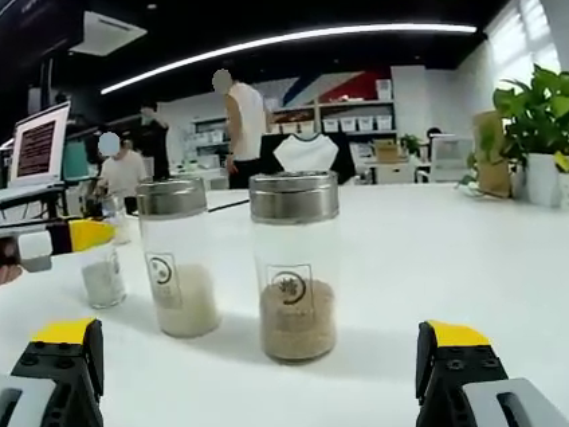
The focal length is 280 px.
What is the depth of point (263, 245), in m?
0.158
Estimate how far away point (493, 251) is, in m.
0.277
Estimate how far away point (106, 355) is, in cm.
16.6
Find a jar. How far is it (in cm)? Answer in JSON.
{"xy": [294, 204], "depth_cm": 14.5}
